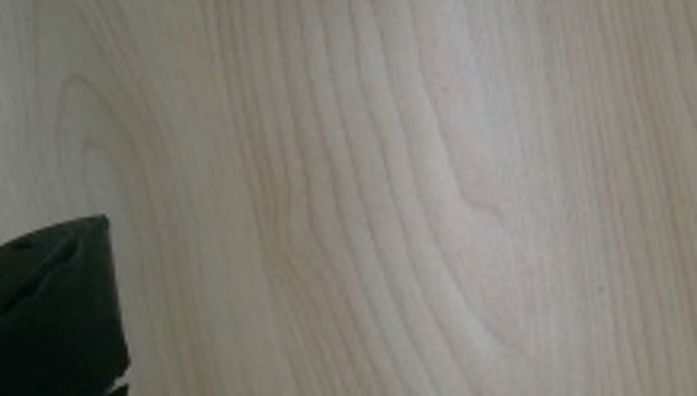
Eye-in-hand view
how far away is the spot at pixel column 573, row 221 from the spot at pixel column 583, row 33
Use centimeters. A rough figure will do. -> 7 centimeters
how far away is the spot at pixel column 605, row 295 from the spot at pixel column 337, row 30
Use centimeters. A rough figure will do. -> 14 centimeters
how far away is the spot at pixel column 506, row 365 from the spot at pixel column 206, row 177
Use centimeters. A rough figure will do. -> 13 centimeters
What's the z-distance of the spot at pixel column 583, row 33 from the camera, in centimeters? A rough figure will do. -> 24 centimeters
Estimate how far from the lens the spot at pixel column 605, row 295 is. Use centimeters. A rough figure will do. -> 25 centimeters
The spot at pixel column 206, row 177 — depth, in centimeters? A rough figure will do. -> 23 centimeters
